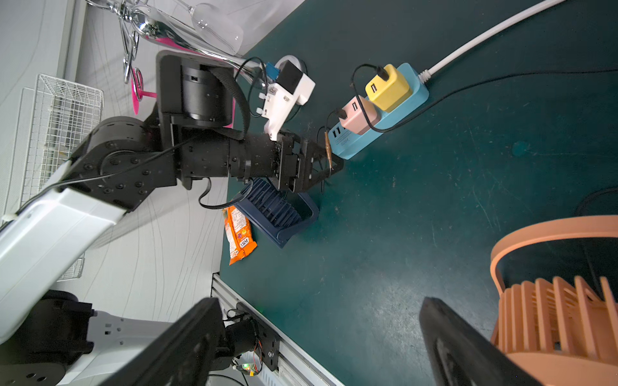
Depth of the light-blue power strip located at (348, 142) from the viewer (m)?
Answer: The light-blue power strip located at (348, 142) sits about 0.345 m away.
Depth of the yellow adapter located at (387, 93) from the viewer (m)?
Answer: The yellow adapter located at (387, 93) sits about 0.267 m away.
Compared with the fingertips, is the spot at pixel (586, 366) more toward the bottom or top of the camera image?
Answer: The spot at pixel (586, 366) is nearer the bottom of the camera image than the fingertips.
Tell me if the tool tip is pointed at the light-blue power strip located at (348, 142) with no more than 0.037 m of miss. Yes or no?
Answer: no
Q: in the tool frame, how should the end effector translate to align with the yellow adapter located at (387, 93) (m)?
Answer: Approximately 0.091 m right and 0.069 m up.
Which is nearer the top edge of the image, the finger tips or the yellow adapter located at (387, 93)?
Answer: The yellow adapter located at (387, 93) is nearer the top of the image than the finger tips.
